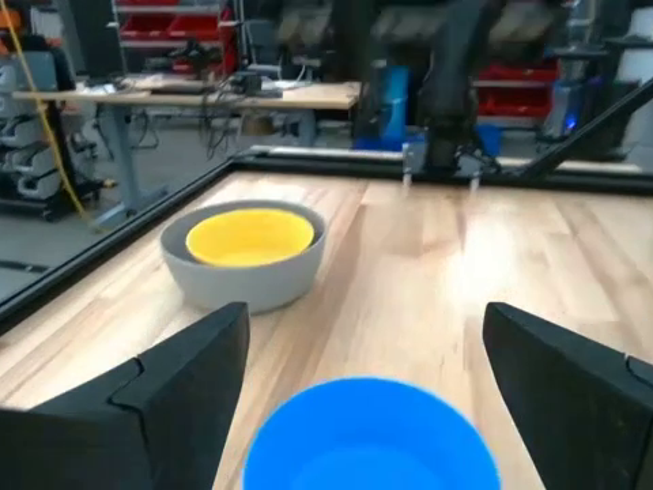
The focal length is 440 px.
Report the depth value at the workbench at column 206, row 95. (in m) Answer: about 2.119 m
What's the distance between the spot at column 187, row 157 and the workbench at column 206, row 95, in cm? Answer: about 179.9 cm
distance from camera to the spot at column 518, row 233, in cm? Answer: about 54.7 cm
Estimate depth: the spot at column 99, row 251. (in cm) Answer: about 48.8 cm
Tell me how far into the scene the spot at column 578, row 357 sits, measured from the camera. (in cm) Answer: about 7.4 cm
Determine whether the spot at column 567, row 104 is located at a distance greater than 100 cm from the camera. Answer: yes
